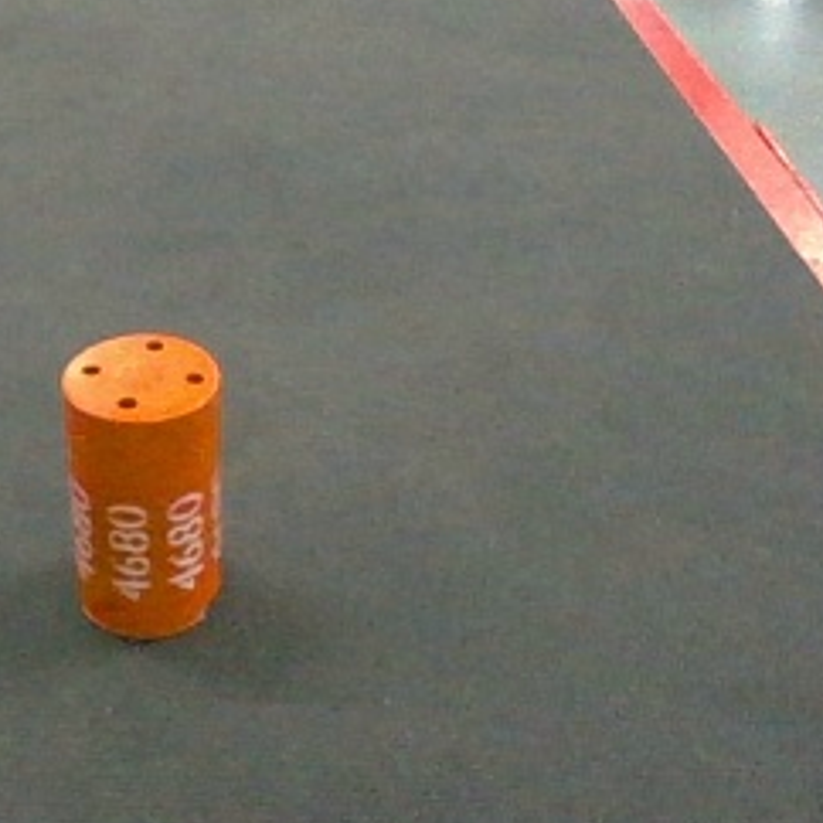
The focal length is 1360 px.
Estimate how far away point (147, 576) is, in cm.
39.0
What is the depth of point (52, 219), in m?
0.665
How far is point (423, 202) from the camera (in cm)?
69.3
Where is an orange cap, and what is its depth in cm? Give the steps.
Position in the image: (144, 488)
Edge pixels: (141, 331), (141, 641)
Size in the image = 641 - 331 = 310 px
Physical size ≈ 9.1 cm
Depth = focal length * physical size / size in the image = 1360 * 9.1 / 310 = 39.9 cm
